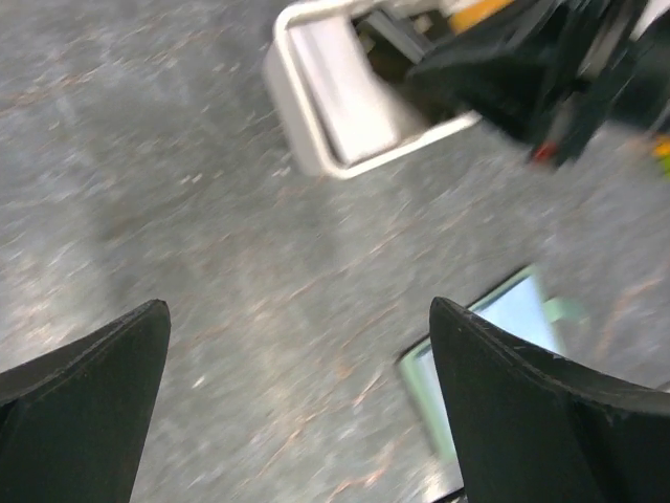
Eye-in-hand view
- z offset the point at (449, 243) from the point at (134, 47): 11.3 cm
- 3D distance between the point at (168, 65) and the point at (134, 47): 2.1 cm
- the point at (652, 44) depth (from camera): 17.6 cm
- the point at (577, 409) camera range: 7.1 cm
